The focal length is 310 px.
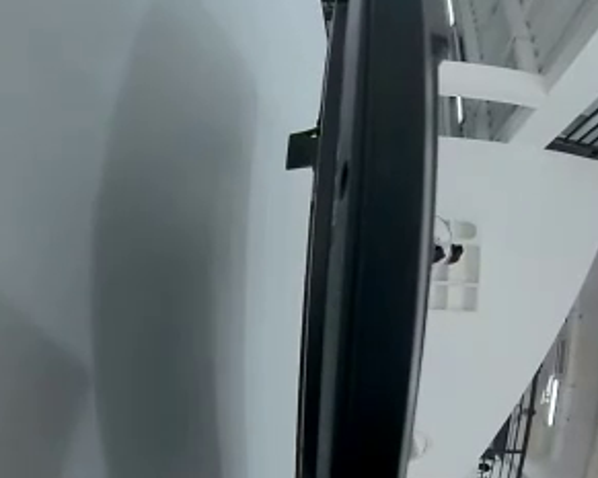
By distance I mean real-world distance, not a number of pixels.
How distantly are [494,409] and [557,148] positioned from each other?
3090 millimetres

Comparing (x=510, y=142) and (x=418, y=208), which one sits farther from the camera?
(x=510, y=142)

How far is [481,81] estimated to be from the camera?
7.969 ft

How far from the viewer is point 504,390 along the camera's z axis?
2567 mm

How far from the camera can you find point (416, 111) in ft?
0.265

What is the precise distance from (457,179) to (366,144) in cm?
339.9

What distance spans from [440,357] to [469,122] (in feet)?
12.523

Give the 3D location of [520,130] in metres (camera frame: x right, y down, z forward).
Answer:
(2.210, -1.263, 2.826)

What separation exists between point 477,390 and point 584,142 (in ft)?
10.377

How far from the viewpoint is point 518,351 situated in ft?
8.554

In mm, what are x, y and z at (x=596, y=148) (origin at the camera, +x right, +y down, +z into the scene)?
(3376, -1332, 2817)

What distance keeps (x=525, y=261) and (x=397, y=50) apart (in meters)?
3.509

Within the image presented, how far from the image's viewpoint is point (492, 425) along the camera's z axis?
2522mm

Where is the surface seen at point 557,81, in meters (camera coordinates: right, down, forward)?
(2.036, -1.472, 2.087)

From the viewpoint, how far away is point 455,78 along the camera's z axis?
2476 mm

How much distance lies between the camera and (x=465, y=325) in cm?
276.9

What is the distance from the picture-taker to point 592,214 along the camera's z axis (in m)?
2.669

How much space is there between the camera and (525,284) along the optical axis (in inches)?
106.70

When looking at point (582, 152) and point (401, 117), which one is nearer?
point (401, 117)

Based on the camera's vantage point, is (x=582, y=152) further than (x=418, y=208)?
Yes

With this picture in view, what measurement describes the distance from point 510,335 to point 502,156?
1.902 meters
